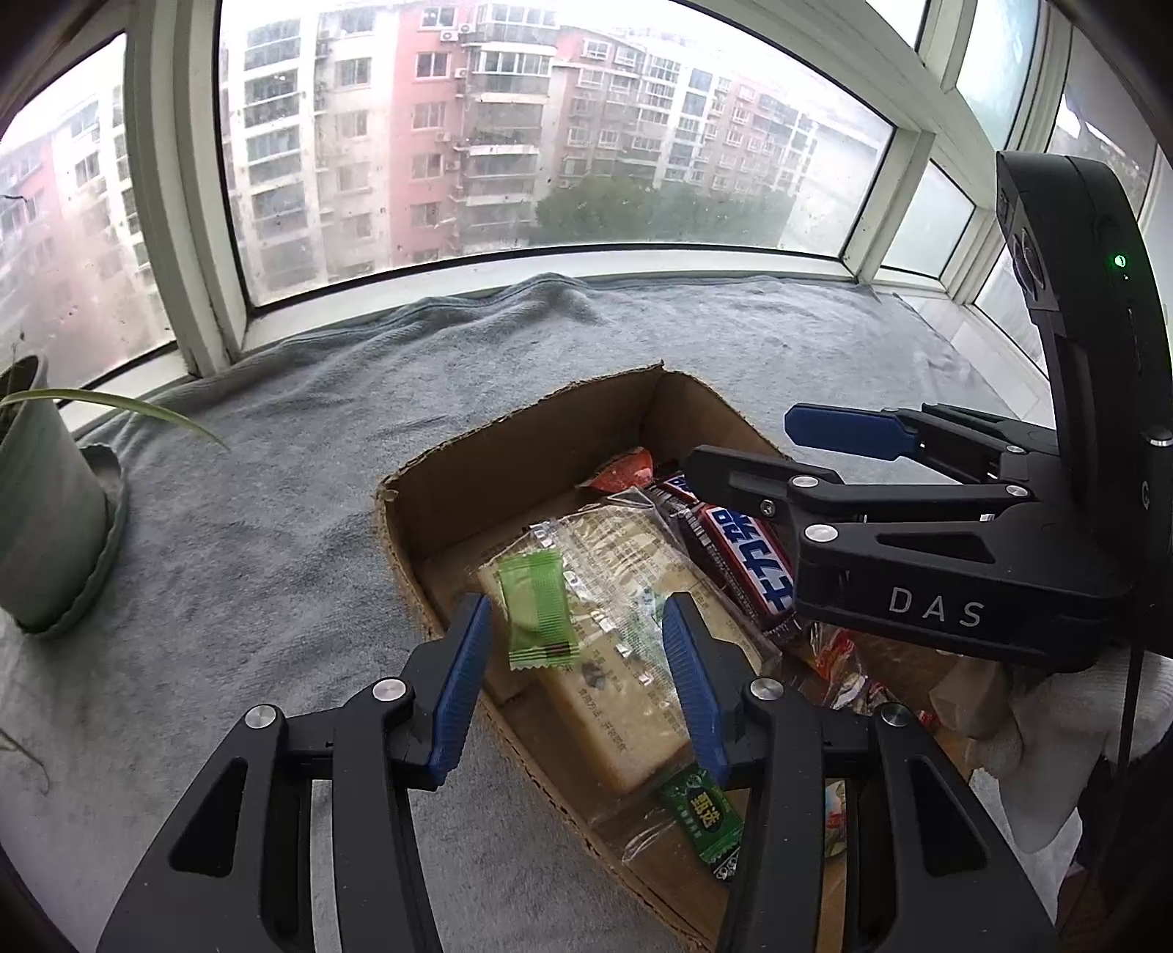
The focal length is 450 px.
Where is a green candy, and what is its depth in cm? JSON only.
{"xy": [537, 620], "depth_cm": 15.7}
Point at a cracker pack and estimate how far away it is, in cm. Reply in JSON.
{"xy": [624, 660], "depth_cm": 15.1}
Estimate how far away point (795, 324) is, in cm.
44.0
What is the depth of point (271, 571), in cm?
18.8
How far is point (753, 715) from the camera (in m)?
0.071
